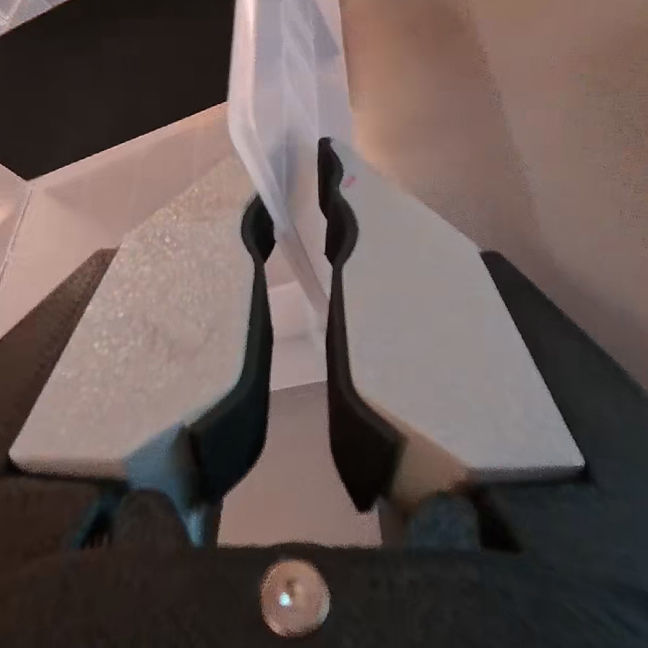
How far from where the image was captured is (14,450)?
6.9 cm

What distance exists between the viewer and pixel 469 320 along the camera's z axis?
0.085 m

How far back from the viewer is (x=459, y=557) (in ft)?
0.194

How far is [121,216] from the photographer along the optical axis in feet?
0.877

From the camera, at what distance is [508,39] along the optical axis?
378 millimetres

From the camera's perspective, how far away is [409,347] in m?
0.081

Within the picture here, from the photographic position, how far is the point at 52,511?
2.55 inches

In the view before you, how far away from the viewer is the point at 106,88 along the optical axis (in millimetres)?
254

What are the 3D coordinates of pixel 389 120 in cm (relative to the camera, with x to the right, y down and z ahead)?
(4.5, -14.2, 37.5)

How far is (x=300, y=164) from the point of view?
13.0 cm

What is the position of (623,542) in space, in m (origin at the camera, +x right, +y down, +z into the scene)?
(0.030, 0.020, 0.065)
